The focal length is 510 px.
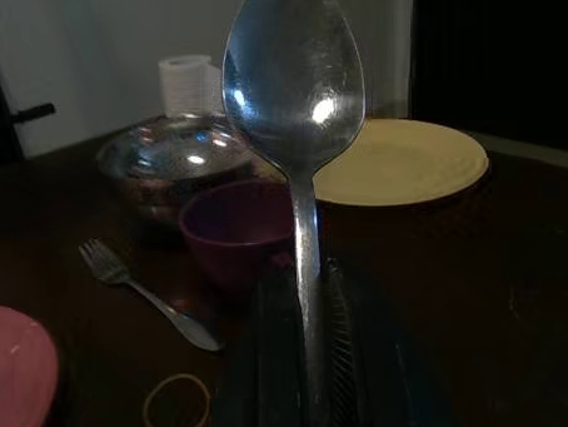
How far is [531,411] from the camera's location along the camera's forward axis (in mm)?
266

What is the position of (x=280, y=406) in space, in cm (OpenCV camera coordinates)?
(-0.1, 2.6, 6.9)

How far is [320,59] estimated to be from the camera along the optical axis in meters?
0.125

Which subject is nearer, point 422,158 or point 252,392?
point 252,392

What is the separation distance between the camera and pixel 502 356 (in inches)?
11.85

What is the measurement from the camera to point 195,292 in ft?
1.219

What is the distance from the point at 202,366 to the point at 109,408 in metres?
0.058

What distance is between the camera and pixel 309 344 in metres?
0.089

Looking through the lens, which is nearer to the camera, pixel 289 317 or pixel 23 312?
pixel 289 317

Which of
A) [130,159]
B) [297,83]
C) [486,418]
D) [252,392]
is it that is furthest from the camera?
[130,159]

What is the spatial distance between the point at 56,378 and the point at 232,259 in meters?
0.121

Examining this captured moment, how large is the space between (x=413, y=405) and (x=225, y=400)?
2.6 cm

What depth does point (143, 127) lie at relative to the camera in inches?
19.73

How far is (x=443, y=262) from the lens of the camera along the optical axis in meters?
0.386

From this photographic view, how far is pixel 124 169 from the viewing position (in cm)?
46.2

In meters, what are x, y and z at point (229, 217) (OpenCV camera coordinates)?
(-0.042, 0.003, 0.383)

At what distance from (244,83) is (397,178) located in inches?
16.12

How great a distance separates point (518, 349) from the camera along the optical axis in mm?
304

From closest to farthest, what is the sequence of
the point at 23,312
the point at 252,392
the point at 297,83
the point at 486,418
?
the point at 252,392 → the point at 297,83 → the point at 486,418 → the point at 23,312

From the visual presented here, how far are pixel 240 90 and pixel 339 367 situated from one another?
74 mm

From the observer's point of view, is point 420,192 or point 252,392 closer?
point 252,392

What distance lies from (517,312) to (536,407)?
77 mm

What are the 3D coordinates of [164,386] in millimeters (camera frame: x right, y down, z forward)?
(-70, 101, 293)
